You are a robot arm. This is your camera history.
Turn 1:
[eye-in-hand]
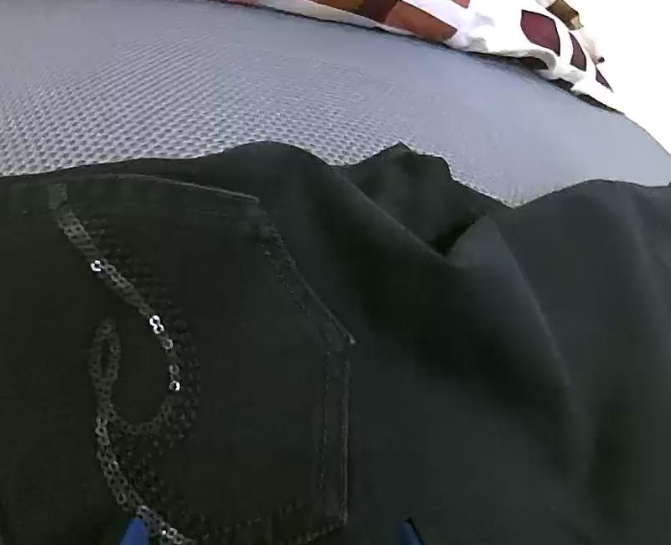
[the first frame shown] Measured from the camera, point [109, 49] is 29.2 centimeters away.
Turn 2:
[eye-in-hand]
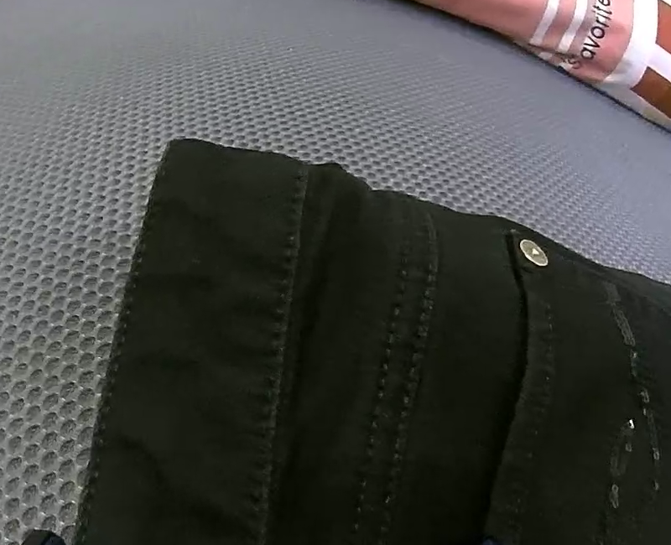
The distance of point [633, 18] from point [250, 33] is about 31.5 centimeters.
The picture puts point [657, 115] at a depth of 39.7 centimeters.
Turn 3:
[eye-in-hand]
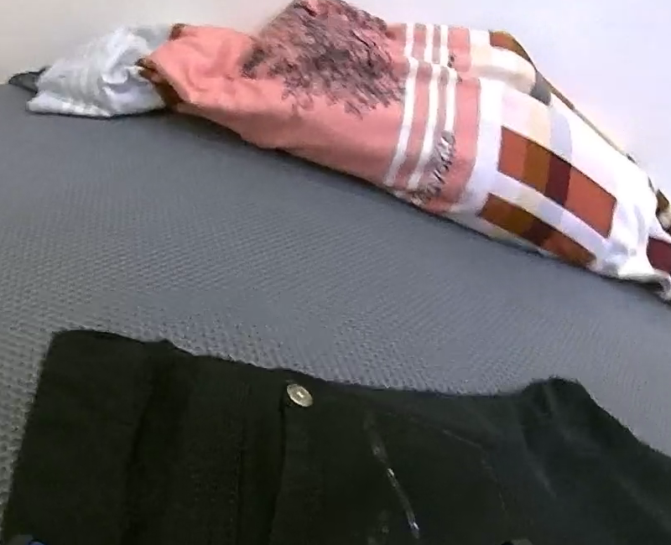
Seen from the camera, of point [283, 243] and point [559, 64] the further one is point [559, 64].
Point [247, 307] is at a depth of 31.3 centimeters.
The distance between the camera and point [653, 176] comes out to 67.6 centimeters.
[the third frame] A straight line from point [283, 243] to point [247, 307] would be 8.7 centimeters long.
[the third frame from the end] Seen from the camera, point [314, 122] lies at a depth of 29.3 centimeters.
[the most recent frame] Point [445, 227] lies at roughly 51.9 centimeters from the camera.
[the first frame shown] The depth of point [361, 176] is 21.8 centimeters.
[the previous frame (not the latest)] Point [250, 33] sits 30.6 centimeters from the camera.
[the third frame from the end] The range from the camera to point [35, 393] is 10.9 centimeters.
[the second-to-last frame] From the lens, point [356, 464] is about 9.8 centimeters away.
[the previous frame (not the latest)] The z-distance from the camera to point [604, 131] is 34.7 centimeters.
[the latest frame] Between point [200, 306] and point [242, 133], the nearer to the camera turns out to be point [200, 306].
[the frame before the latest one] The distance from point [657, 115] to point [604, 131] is 11.6 centimeters.
